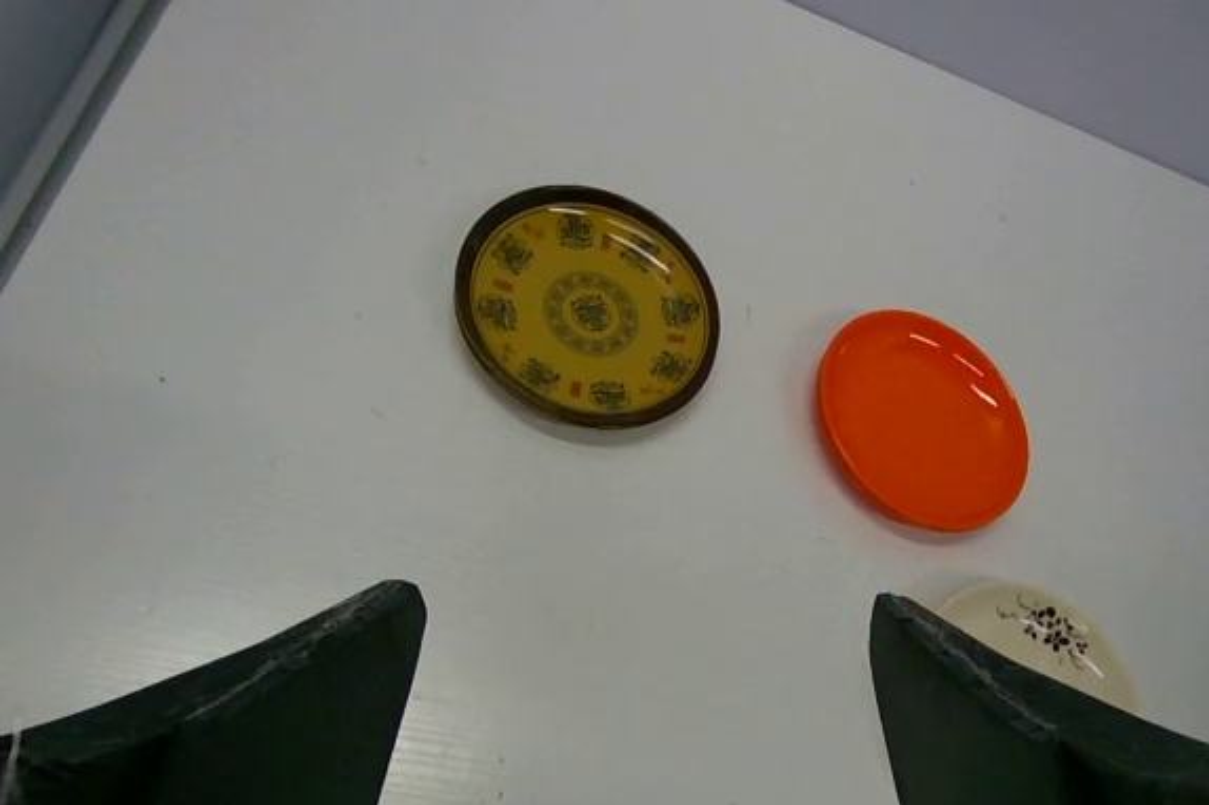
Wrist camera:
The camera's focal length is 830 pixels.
How much distance separates the camera from the orange plate at (919, 411)?
Answer:
0.523 metres
I need the width of the orange plate at (919, 411).
Answer:
0.150 metres
How much is the distance from the cream sprigged plate at (1033, 626) to the orange plate at (919, 411)?
Answer:
0.148 metres
